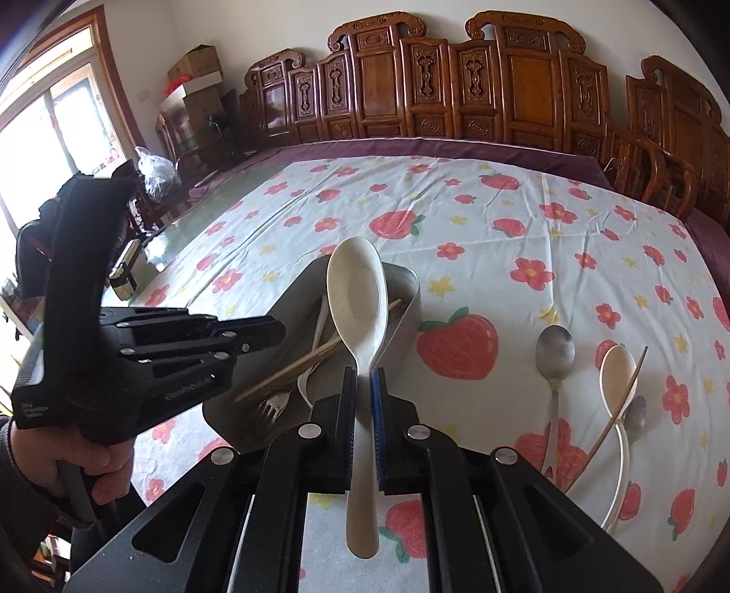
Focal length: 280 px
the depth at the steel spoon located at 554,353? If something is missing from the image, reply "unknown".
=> 0.210 m
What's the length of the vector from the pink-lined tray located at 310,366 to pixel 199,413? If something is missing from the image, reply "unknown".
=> unknown
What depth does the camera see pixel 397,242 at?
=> 0.376 m
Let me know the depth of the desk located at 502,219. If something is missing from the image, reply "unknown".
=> 0.373 m
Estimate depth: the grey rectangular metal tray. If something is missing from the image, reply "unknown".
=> 0.225 m
